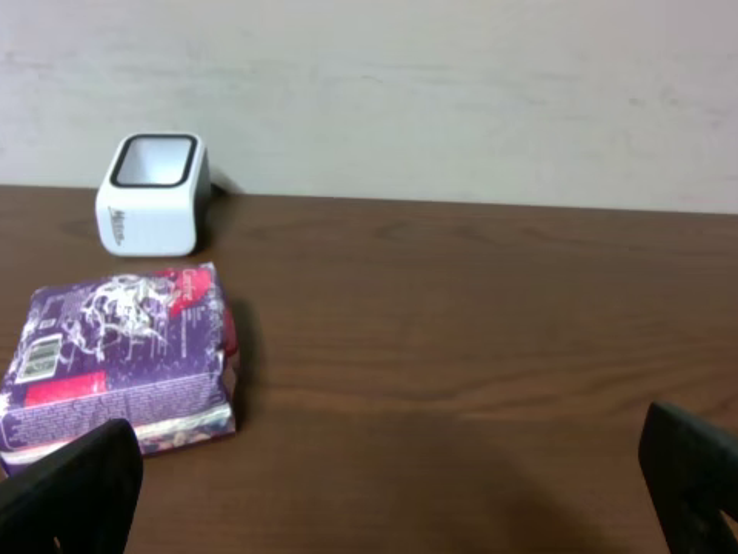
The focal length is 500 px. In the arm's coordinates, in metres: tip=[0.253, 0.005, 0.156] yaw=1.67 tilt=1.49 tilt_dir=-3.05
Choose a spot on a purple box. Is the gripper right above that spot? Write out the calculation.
Purple box: pixel (128, 348)
Where the gripper would land: below the image
Gap right in the image ≈ -0.135 m
Gap up in the image ≈ 0.154 m
Image right, in the arm's axes = (cos(yaw), sin(yaw)) = (cos(1.67), sin(1.67)) = (-0.099, 0.995)
Image up, in the arm's axes = (-sin(yaw), cos(yaw)) = (-0.995, -0.099)
Move = gap right × image right + gap up × image up = -0.135 × (-0.099, 0.995) + 0.154 × (-0.995, -0.099) = (-0.140, -0.150) m
Target = tip + move = (0.253, 0.005) + (-0.140, -0.150) = (0.113, -0.145) m
Distance to move = √((-0.140)² + (-0.150)²) = 0.205 m
Lined up (within 0.02 m)? 0.205 ≥ 0.02, so no
